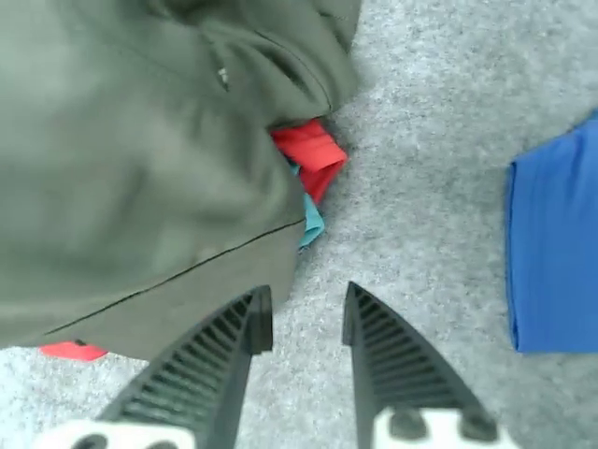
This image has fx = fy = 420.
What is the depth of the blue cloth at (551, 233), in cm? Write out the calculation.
Actual span ≈ 11.5 cm
Edges: (551, 140), (551, 351)
Span in pixels = 351 - 140 = 211 px
Distance = focal length · actual span / span in pixels = 420 · 11.5 / 211 = 22.9 cm
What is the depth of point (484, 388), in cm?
23.8
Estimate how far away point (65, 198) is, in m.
0.129
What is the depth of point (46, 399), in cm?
26.4
